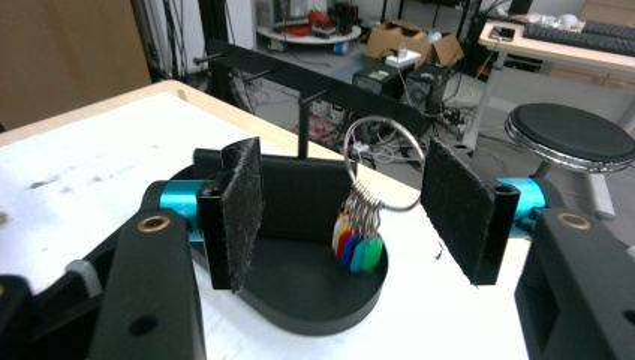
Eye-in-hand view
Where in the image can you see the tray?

[315, 299]

